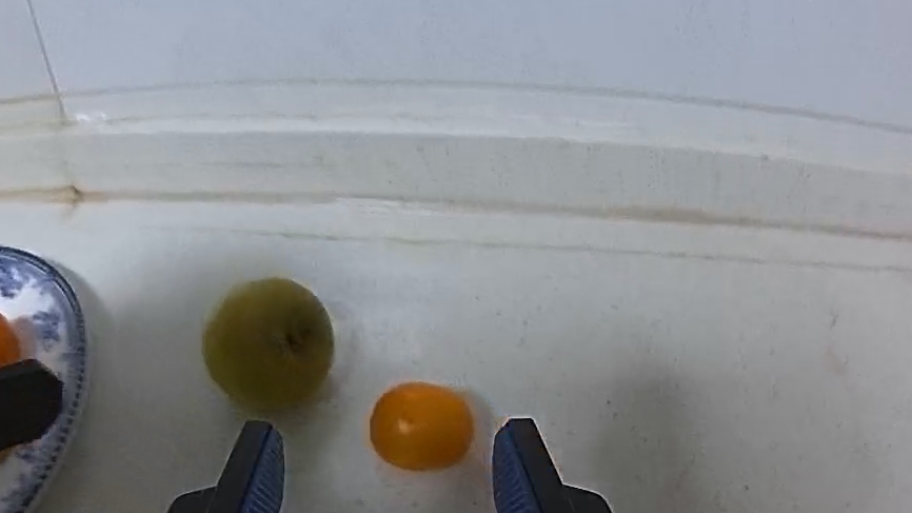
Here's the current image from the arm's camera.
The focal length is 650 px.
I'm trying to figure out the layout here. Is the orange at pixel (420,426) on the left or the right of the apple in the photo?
right

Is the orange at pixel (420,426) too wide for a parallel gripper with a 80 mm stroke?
nope

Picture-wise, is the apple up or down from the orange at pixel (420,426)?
up

